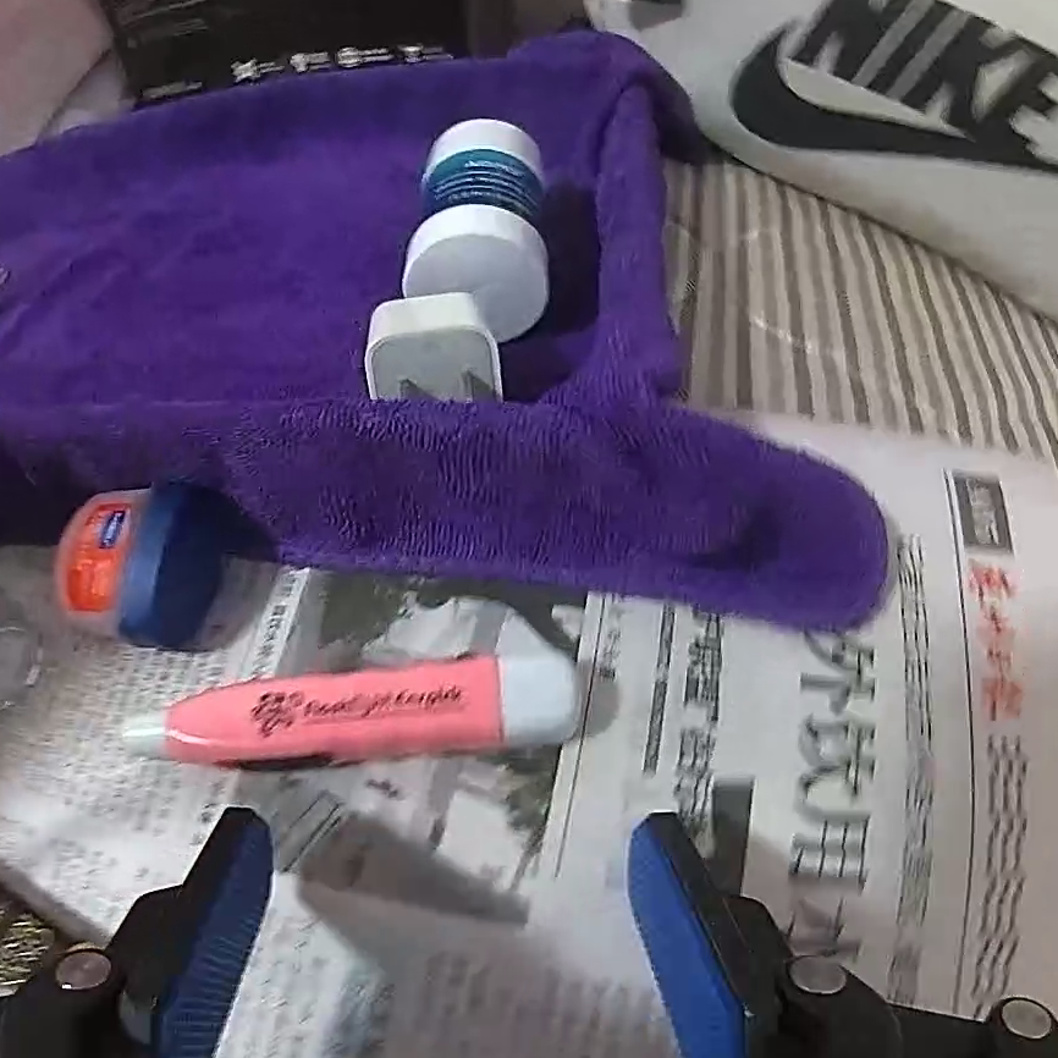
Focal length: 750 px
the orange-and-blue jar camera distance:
145 millimeters
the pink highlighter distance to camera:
132 millimeters
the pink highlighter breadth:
17 millimeters
